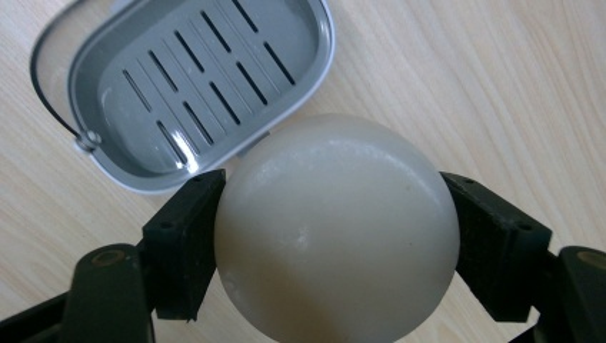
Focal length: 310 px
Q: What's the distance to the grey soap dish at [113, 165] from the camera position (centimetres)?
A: 14.7 centimetres
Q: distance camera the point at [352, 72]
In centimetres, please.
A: 19.4 centimetres
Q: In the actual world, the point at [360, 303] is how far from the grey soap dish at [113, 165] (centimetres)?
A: 13.0 centimetres
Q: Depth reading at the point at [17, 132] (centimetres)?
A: 18.3 centimetres
